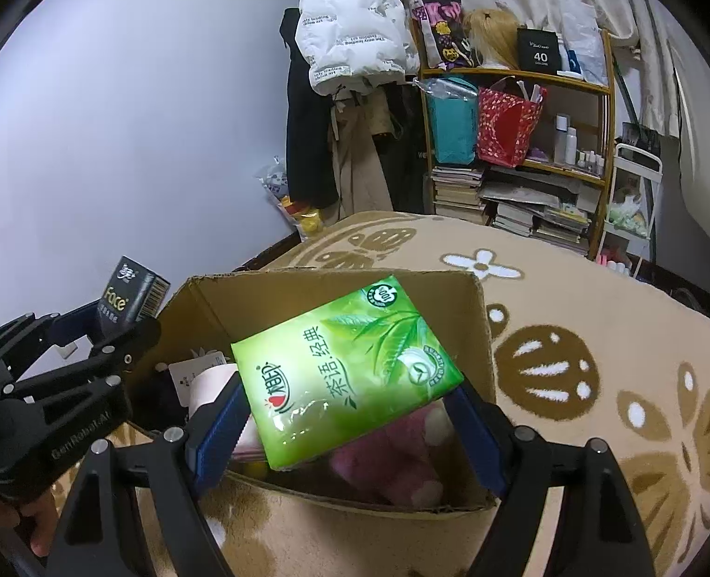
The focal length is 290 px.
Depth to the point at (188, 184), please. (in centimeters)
The point at (188, 184) sits about 90.9 cm away.
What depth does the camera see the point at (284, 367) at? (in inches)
The depth is 3.8 in.
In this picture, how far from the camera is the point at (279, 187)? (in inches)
Looks like 42.5 in.
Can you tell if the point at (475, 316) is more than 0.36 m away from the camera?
No.
